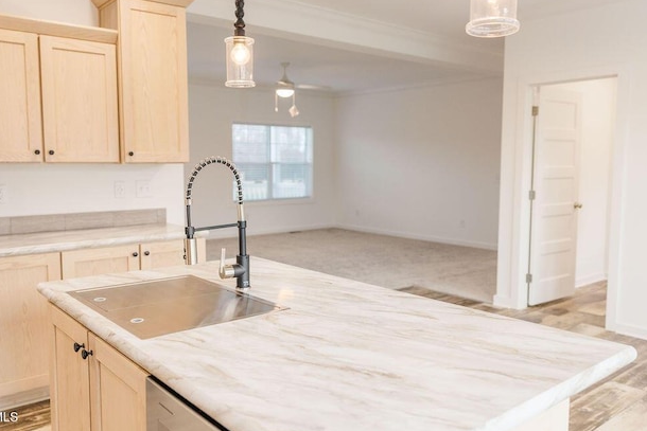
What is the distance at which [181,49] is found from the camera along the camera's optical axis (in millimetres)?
3493

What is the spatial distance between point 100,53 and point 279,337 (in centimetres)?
261

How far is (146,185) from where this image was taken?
3.75m

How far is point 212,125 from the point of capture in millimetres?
8750

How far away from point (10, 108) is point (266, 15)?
80.0 inches

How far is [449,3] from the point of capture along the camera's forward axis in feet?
14.2

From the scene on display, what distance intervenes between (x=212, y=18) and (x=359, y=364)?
10.9ft

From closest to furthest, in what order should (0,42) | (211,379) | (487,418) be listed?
(487,418) < (211,379) < (0,42)

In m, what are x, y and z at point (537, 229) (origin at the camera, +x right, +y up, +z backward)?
(1.93, -0.12, -4.79)

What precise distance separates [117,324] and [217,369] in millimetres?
489

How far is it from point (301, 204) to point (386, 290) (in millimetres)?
8315

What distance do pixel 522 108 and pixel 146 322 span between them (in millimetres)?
4016

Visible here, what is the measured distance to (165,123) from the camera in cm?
348

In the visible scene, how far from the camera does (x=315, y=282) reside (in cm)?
204

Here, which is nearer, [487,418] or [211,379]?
[487,418]

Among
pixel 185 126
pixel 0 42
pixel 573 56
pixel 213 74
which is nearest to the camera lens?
pixel 0 42

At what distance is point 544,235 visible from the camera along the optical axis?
192 inches

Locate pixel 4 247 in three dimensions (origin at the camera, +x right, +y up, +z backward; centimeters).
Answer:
(-166, -17, -273)

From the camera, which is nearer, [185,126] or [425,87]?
[185,126]

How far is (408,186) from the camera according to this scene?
30.5 feet

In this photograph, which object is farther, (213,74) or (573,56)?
(213,74)

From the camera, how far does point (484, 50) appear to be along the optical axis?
5988 mm

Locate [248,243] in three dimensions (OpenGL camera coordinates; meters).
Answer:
(-1.21, -0.45, -8.53)
